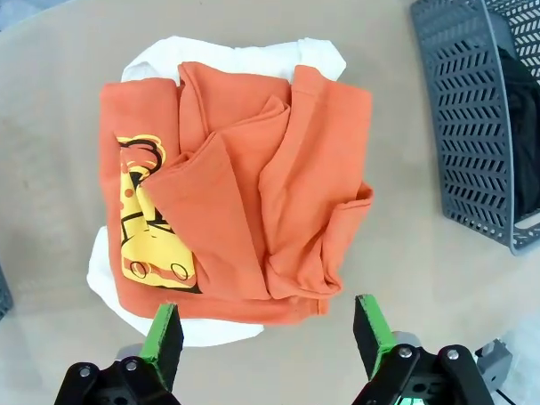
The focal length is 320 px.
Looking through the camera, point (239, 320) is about 28.3 cm away.
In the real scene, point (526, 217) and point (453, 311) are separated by 17.8 cm, point to point.
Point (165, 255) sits 23.4 cm from the camera.
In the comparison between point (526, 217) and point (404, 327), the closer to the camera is point (526, 217).
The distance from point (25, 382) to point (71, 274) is 22.2 cm.
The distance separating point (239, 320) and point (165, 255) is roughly 9.9 cm.
